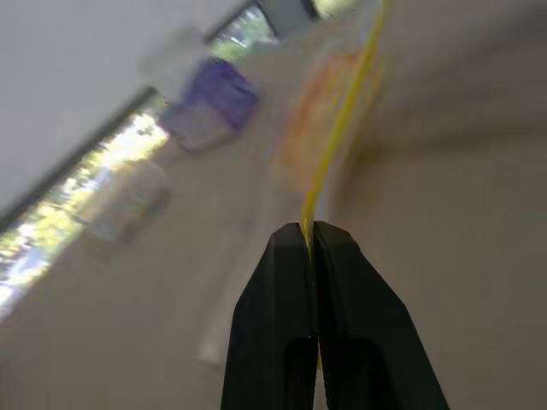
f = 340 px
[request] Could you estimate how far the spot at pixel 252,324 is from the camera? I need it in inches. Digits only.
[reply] 2.5
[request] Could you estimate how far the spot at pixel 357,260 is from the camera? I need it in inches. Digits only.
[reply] 2.9
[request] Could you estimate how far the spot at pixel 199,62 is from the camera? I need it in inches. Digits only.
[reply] 15.7
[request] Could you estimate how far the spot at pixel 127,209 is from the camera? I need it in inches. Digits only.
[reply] 15.2
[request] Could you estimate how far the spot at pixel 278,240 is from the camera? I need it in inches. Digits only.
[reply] 3.3
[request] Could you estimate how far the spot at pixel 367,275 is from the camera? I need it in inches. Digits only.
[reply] 2.8
